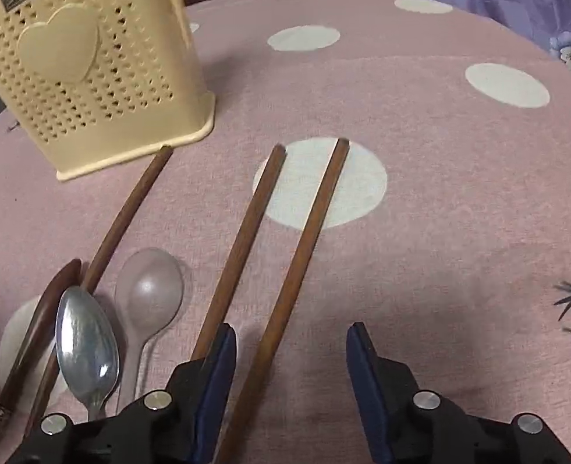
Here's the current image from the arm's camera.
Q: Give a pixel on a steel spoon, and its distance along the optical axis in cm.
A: x=87, y=338, 13.6 cm
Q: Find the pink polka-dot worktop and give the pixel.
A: x=463, y=215
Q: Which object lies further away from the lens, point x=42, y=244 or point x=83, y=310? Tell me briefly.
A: Point x=42, y=244 sits farther back.
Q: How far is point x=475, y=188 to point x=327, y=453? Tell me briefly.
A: About 14.5 cm, straight-line.
